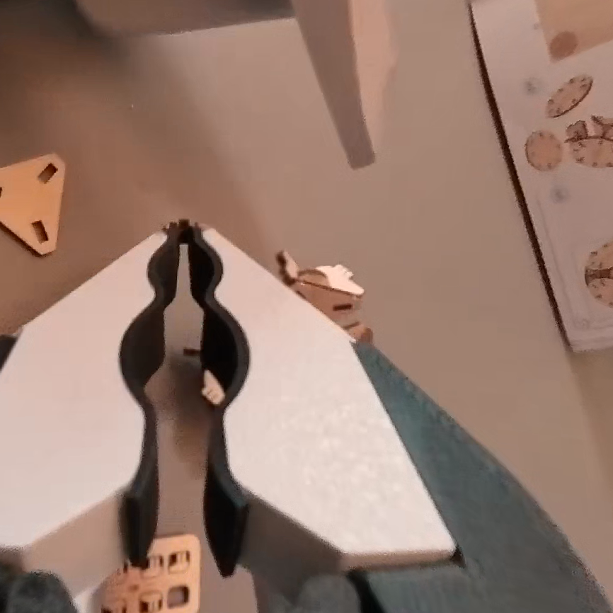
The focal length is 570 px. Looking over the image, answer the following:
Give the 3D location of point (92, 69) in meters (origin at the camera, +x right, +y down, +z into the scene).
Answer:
(-0.068, -0.074, 0.165)

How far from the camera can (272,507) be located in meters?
0.070

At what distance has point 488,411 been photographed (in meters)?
0.285

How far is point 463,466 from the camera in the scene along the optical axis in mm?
81

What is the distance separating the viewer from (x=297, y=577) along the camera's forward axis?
0.236 feet

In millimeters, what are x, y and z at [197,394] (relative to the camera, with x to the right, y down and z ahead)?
(-38, 28, 183)

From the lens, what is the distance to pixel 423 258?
0.865 ft

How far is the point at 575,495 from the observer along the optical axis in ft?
1.070

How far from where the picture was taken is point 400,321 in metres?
0.250

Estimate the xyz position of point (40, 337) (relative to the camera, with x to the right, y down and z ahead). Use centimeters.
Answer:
(-4.5, 0.5, 8.8)

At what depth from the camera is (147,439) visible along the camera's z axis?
0.245 ft

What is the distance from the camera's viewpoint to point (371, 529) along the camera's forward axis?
7.0 cm
